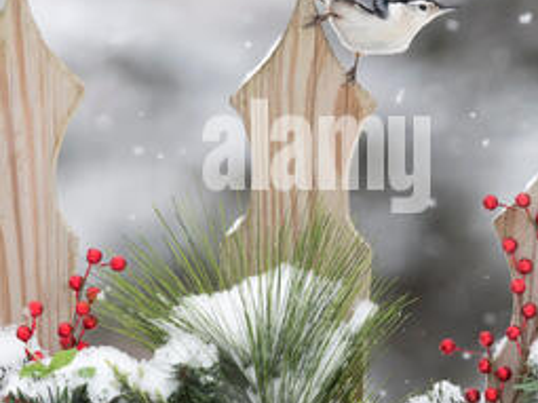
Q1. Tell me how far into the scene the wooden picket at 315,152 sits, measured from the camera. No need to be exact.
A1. Approximately 130 centimetres.

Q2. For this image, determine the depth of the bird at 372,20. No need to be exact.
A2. Maybe 131 centimetres.

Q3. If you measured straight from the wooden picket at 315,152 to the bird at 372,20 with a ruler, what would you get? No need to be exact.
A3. About 13 centimetres.

